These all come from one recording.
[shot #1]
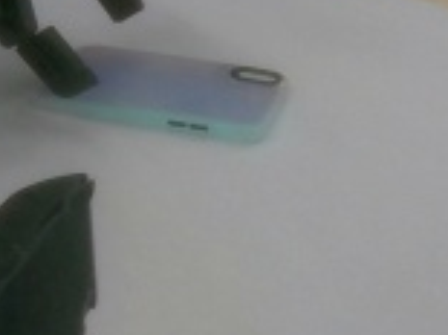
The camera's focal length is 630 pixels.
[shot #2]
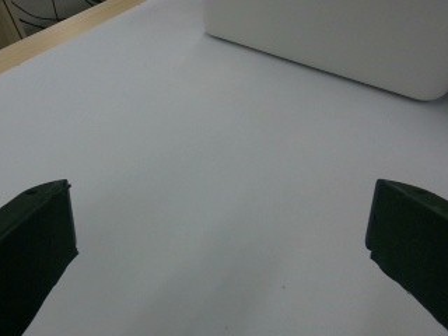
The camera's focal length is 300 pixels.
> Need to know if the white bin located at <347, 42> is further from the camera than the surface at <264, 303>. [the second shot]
Yes.
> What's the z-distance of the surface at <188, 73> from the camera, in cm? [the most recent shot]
33.1 centimeters.
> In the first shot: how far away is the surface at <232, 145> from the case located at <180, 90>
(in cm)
6.4 centimeters.
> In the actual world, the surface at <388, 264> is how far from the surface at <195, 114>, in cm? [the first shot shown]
15.2 centimeters.
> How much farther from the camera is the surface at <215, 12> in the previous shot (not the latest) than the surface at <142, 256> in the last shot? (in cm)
31.5 centimeters.
